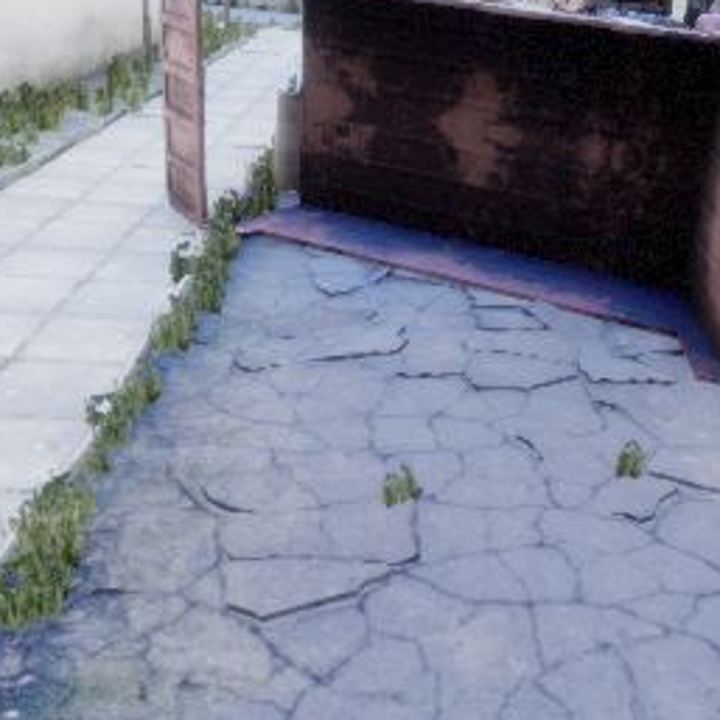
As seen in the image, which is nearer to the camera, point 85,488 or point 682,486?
point 85,488

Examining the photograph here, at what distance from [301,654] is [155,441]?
8.42 feet

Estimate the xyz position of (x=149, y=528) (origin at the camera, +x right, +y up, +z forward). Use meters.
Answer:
(-1.24, -1.04, 6.06)

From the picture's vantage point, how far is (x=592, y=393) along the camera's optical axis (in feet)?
25.9

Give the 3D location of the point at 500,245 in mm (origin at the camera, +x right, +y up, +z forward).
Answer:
(1854, 1499, 11431)

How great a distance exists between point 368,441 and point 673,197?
5.19 m

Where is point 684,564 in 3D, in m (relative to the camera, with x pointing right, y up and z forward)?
(2.18, -1.37, 5.74)

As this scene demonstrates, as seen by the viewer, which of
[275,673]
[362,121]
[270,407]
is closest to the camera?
[275,673]

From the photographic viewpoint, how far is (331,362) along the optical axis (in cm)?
848

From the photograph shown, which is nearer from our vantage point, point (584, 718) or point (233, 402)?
point (584, 718)

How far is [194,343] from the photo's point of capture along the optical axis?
8.79 meters

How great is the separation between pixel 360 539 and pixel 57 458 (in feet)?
7.62

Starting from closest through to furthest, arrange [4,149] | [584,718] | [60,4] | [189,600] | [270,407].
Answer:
[584,718]
[189,600]
[270,407]
[4,149]
[60,4]

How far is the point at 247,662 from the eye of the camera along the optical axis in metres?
5.05

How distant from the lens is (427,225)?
11.9m

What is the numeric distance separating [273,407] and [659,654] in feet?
12.5

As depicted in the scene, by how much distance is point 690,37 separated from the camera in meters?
8.03

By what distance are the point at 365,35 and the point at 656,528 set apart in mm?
7811

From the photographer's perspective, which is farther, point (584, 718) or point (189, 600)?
point (189, 600)

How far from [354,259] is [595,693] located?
286 inches

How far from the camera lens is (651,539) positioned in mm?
5998

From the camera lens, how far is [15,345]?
8624 mm

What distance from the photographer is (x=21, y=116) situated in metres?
16.7
